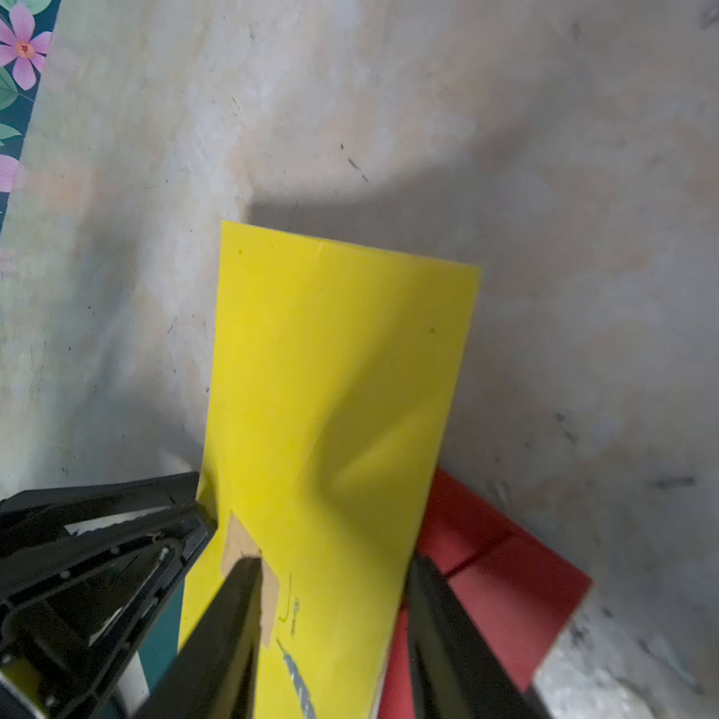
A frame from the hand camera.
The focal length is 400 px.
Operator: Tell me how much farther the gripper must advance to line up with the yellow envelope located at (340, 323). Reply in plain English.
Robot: Along the tool axis, the yellow envelope located at (340, 323) sits beyond the tool tip by 35 mm.
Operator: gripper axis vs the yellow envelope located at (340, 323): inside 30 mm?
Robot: No
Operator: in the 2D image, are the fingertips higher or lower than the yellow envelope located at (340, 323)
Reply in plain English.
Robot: The fingertips are lower in the 2D image.
